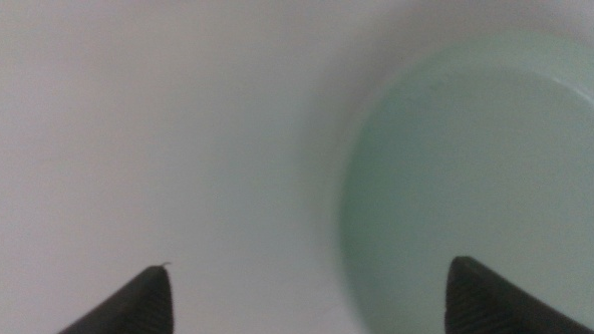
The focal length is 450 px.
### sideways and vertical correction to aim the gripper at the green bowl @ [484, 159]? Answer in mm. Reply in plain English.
92 mm right and 0 mm up.

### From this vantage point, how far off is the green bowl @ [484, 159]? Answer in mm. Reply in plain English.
I'd say 228 mm.

